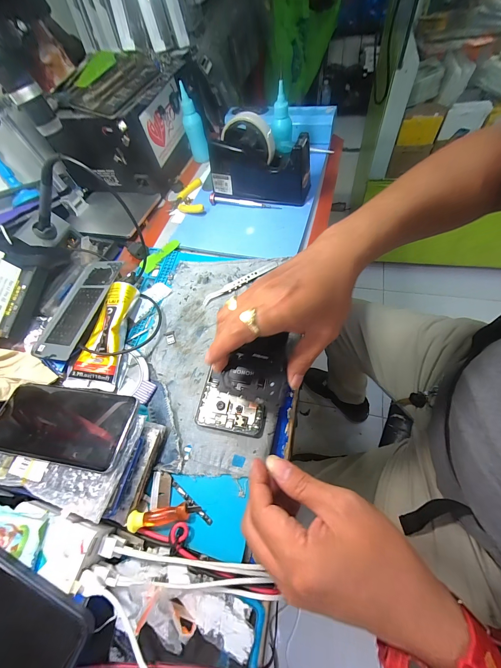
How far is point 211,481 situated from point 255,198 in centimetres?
42.6

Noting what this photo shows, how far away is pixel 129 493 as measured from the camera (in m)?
0.26

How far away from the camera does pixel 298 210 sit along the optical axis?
1.436 feet

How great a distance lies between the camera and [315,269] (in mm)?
231

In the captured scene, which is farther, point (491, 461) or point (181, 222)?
point (181, 222)

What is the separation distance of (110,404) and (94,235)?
0.32m

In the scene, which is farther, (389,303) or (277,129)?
(389,303)

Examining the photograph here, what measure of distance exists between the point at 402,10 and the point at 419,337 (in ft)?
3.17

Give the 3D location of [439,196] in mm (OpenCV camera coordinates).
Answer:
(187, -136, 260)

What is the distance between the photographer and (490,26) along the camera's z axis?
0.84m

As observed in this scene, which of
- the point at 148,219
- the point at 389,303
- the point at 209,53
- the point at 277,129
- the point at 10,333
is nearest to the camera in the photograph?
the point at 10,333

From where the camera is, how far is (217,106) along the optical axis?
74.1 cm

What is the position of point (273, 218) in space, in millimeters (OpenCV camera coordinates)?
(38, -189, 433)

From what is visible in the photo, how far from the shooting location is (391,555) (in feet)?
0.55

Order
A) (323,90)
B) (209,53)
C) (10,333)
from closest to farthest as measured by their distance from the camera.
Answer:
(10,333)
(209,53)
(323,90)

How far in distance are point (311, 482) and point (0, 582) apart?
268 millimetres

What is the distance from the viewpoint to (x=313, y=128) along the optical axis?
1.612 ft

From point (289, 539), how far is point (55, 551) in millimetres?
207

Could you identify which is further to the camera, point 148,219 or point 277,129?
point 148,219

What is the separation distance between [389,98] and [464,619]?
1177 millimetres

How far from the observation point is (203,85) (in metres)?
0.69

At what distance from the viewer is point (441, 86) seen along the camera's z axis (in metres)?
0.81

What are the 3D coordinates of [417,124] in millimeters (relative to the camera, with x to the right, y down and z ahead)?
(549, -687, 867)
